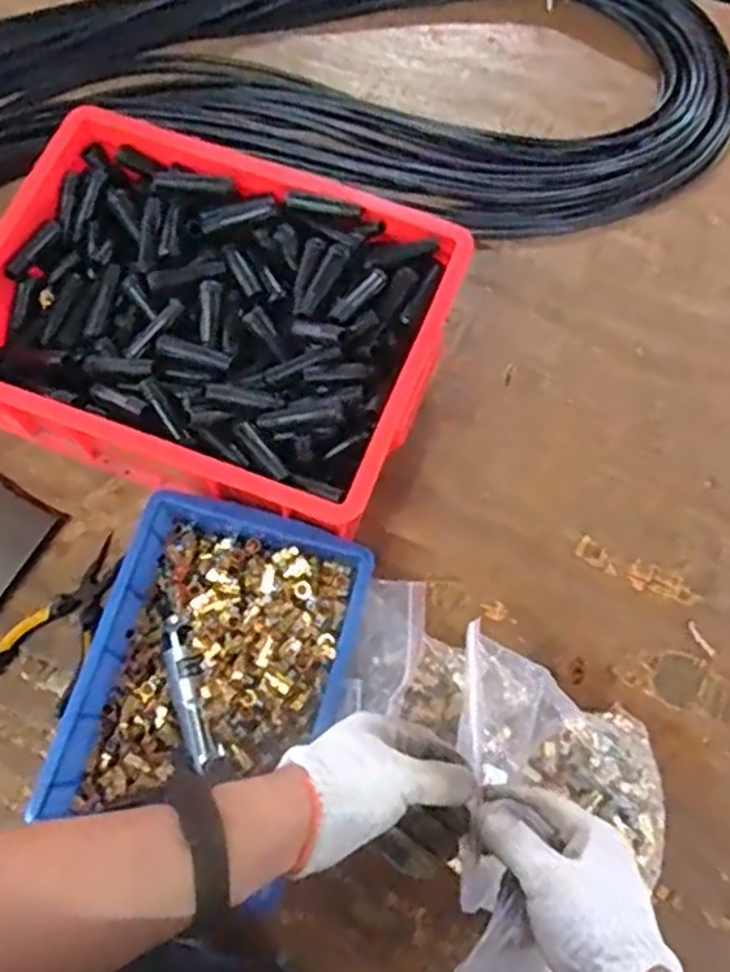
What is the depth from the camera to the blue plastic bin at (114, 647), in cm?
68.4
